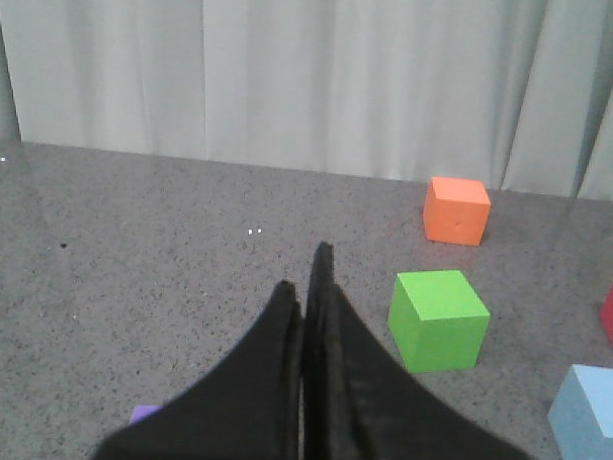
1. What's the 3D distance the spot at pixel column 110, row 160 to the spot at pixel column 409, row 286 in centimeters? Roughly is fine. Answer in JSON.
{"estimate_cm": 50}
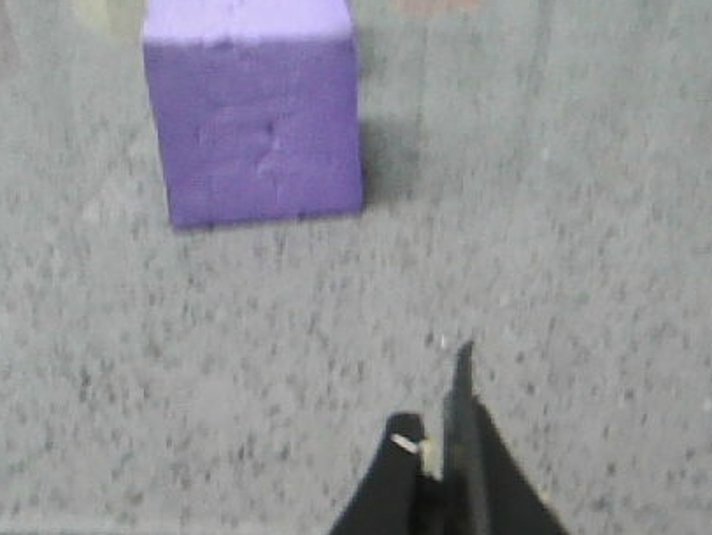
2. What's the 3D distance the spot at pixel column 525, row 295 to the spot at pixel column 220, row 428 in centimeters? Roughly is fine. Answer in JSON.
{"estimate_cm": 9}
